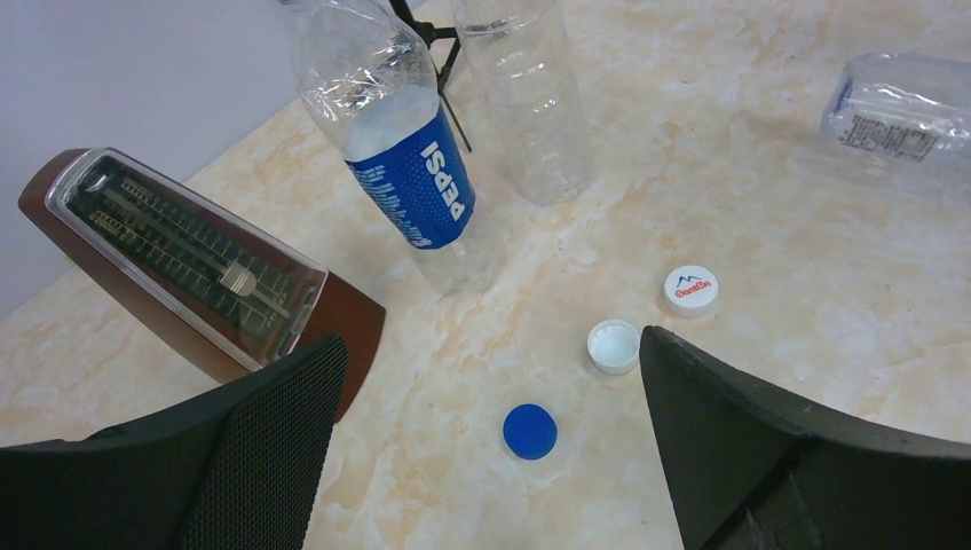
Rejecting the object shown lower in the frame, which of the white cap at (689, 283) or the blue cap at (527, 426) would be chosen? The white cap
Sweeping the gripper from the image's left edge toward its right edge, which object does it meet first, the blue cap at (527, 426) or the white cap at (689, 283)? The blue cap
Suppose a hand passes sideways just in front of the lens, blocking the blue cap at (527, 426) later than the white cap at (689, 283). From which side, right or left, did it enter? Right
